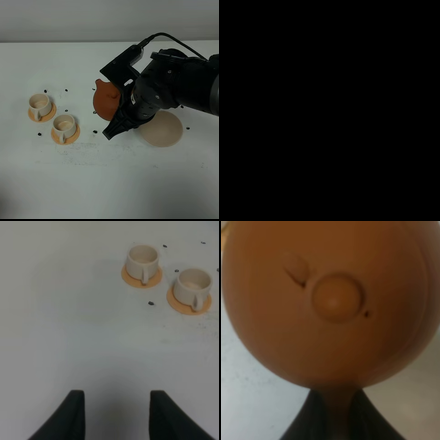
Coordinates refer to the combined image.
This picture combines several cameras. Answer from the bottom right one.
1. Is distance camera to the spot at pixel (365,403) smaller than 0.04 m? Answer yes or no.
no
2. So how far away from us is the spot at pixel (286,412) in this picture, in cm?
23.2 cm
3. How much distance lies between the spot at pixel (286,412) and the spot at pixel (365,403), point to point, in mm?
148 mm
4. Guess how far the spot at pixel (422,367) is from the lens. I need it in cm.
24.6 cm
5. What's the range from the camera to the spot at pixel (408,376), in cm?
24.3 cm
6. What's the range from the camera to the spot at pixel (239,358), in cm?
22.6 cm
